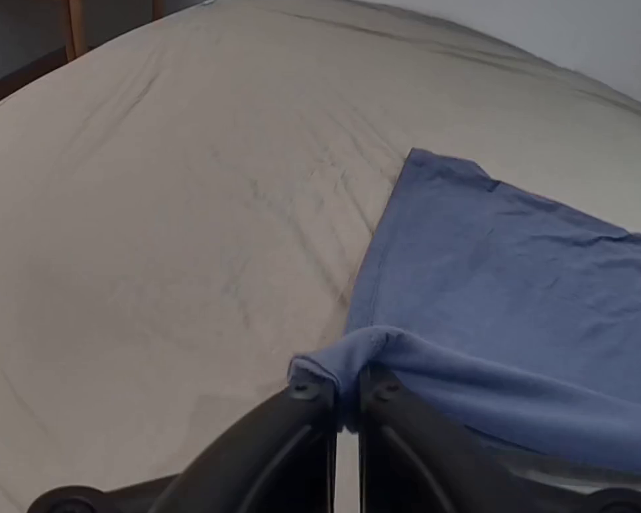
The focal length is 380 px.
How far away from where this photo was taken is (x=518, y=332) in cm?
33.0

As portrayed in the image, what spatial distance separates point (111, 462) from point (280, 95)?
54.6 centimetres

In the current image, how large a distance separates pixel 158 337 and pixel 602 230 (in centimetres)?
57.1

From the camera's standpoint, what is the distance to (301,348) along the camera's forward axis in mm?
303

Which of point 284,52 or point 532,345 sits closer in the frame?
point 532,345

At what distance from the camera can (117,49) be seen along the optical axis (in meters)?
0.655

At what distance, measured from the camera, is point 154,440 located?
0.785 ft

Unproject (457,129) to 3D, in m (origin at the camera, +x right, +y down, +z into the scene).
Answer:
(0.227, -0.207, 0.572)

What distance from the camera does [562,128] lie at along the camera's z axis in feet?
2.151

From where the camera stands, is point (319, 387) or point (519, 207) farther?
point (519, 207)

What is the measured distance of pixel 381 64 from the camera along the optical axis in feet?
2.378

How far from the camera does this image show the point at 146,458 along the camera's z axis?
230 mm

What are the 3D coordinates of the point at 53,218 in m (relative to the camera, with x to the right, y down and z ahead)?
(-0.297, -0.032, 0.351)

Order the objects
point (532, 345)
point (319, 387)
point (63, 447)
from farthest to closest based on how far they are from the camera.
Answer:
point (532, 345) > point (63, 447) > point (319, 387)

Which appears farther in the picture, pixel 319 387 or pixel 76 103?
pixel 76 103

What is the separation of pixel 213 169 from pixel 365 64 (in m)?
0.464

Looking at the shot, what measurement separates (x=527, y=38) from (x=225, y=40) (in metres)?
0.999

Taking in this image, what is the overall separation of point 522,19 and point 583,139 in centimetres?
64.7

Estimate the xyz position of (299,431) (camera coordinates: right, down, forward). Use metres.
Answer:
(-0.005, 0.041, 0.082)

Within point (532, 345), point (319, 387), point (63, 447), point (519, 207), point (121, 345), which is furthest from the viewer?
point (519, 207)

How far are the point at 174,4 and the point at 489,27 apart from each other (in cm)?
128.9

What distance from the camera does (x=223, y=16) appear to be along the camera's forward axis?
847 mm

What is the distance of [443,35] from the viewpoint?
959mm
